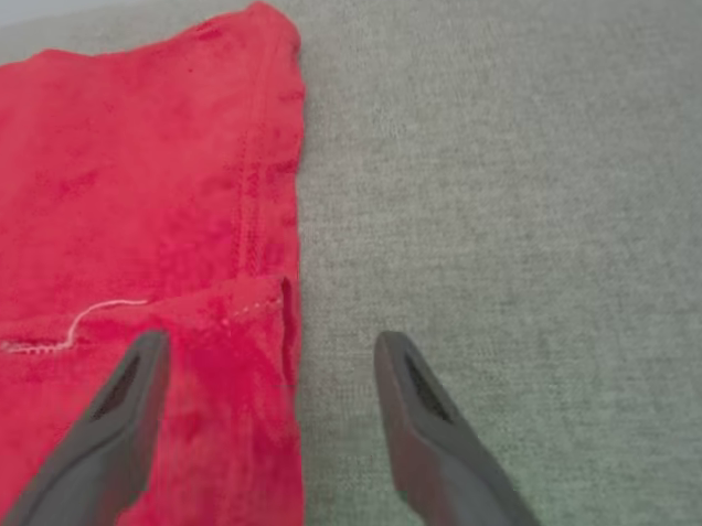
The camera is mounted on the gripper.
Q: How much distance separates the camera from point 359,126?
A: About 18.5 cm.
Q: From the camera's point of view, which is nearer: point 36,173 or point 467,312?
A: Point 467,312.
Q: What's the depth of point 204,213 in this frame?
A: About 15.6 cm.
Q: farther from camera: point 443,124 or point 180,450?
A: Point 443,124.
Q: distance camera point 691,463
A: About 12.5 cm.
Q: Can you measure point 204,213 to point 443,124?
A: About 8.3 cm.
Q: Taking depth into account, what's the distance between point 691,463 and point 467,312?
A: About 5.5 cm.
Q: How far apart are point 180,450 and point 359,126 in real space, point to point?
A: About 11.7 cm.
